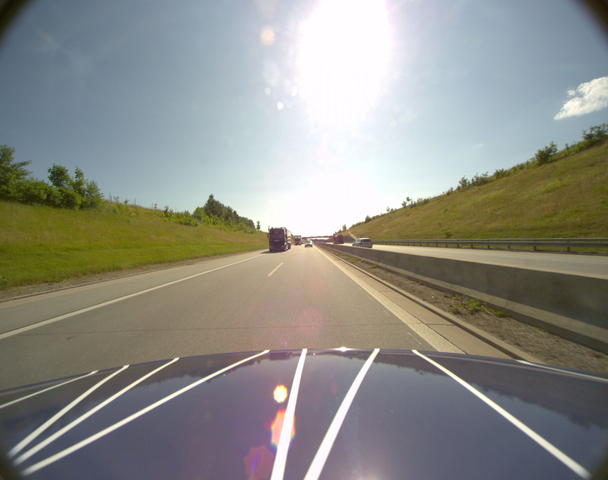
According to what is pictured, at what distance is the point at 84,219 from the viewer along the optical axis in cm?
1778

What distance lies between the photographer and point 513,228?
2160 cm

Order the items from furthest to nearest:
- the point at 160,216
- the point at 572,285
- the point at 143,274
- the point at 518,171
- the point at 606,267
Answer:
the point at 518,171 → the point at 160,216 → the point at 143,274 → the point at 606,267 → the point at 572,285

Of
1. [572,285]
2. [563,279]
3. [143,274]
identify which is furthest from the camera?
[143,274]

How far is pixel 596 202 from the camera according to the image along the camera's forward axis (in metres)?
17.8

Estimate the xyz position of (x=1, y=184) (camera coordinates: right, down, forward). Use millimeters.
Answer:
(-23185, -4405, 16322)

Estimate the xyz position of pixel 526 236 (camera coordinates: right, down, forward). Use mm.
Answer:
(19855, -499, 19128)

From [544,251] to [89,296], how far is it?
25.7m

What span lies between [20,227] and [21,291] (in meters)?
7.73

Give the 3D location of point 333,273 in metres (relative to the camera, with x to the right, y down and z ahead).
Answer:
(1.41, 1.52, 10.46)

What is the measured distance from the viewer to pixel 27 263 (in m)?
9.58

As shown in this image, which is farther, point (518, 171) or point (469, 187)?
point (469, 187)

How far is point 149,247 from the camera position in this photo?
18.5 meters

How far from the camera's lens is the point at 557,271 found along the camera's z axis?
8.24 m

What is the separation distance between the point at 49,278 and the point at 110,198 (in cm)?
2762

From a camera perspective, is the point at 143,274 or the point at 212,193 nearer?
the point at 143,274

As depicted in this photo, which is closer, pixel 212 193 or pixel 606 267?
pixel 606 267

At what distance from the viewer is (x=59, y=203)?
59.2 feet

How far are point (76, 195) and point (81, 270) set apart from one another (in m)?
14.0

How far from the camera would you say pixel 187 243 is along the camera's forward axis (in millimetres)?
24868

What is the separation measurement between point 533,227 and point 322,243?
125ft

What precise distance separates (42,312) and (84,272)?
21.7 ft

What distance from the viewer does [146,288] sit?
8412 mm
